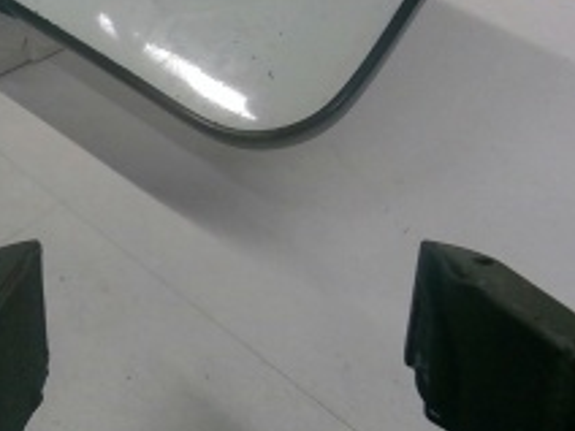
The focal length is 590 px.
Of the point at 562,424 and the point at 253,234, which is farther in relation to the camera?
the point at 253,234

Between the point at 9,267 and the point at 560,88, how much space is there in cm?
26.6

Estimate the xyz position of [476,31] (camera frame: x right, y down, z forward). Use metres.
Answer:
(0.086, -0.087, 0.304)

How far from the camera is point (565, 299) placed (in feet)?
0.658

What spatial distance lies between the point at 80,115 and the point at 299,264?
0.090 meters

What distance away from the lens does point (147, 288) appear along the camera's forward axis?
15.7 centimetres

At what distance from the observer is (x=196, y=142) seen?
200 millimetres

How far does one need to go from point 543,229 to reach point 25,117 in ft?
0.589

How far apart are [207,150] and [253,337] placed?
7.1cm

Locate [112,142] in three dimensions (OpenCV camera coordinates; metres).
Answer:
(-0.058, -0.024, 0.190)

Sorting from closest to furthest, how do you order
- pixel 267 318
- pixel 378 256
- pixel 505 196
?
1. pixel 267 318
2. pixel 378 256
3. pixel 505 196

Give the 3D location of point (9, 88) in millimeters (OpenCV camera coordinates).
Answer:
(-96, -45, 193)

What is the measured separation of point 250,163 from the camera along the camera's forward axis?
0.660ft

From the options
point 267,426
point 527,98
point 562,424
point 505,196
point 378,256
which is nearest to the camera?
point 562,424

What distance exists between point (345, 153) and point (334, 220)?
3.4 cm

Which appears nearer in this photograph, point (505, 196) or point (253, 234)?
point (253, 234)

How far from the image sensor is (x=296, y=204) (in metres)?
0.194

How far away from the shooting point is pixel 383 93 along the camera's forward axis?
25.0cm

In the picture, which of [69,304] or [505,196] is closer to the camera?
[69,304]

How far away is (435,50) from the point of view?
0.282 metres

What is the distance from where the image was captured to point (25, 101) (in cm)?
19.1

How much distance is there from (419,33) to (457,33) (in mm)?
20

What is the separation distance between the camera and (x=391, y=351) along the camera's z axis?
0.167 m
